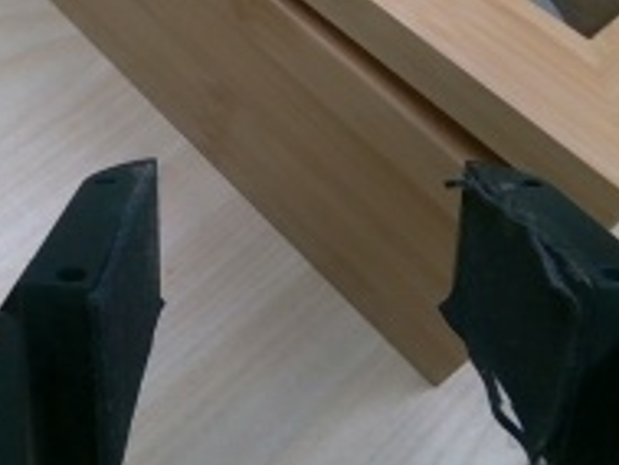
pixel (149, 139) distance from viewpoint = 21cm
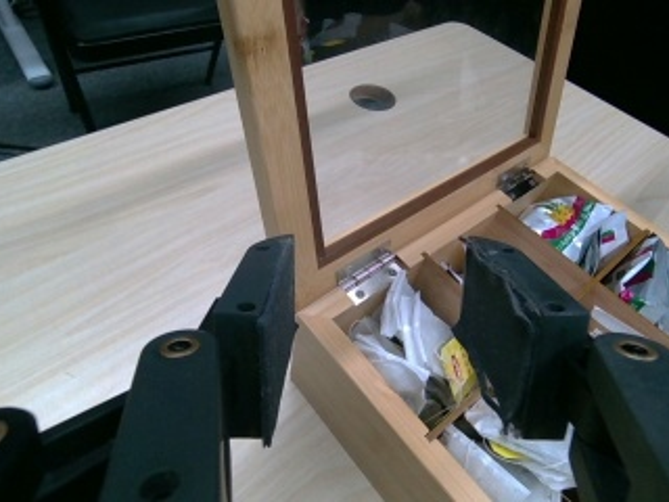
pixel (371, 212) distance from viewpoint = 24cm
